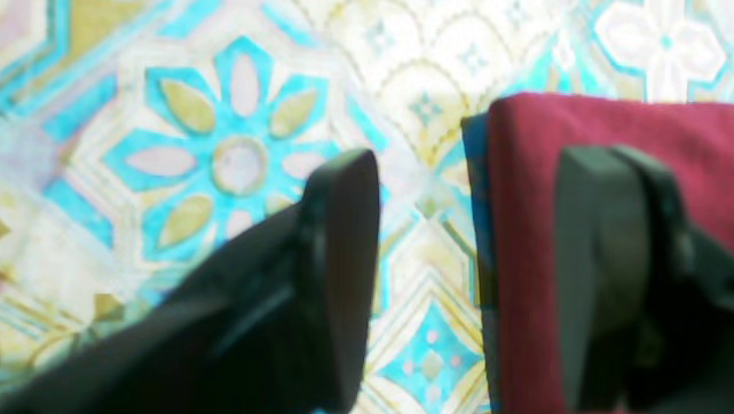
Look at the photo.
Operator: Please report the distance between the lens and the tiled worktop @ <88, 37>. (in centimeters) Roughly is fine.
Robot: The camera sees the tiled worktop @ <88, 37> at a depth of 18 cm.
Operator: Please report the distance between the lens and the spot at pixel <238, 337>. (in centimeters) Roughly is fine.
Robot: The camera sees the spot at pixel <238, 337> at a depth of 8 cm.
Operator: Please report the distance between the lens and the spot at pixel <33, 143>. (in centimeters) Roughly is fine.
Robot: The camera sees the spot at pixel <33, 143> at a depth of 18 cm.
Operator: Please report the distance between the lens and the spot at pixel <332, 384>. (in centimeters) Roughly is fine.
Robot: The camera sees the spot at pixel <332, 384> at a depth of 10 cm.
Operator: Please report the distance between the lens and the spot at pixel <410, 263>. (in centimeters) Roughly is fine.
Robot: The camera sees the spot at pixel <410, 263> at a depth of 21 cm.
Operator: Please report the distance between the lens and the spot at pixel <117, 158>. (in centimeters) Roughly is fine.
Robot: The camera sees the spot at pixel <117, 158> at a depth of 18 cm.
